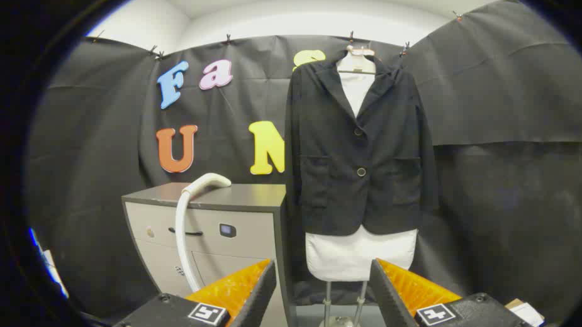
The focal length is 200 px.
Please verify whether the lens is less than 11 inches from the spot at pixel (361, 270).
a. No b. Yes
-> a.
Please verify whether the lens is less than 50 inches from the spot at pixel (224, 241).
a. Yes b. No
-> a.
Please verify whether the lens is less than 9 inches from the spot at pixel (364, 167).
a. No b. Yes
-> a.
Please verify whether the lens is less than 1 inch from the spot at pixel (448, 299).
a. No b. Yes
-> a.
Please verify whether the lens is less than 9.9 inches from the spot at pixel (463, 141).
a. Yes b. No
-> b.
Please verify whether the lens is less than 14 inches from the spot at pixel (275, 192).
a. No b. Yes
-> a.
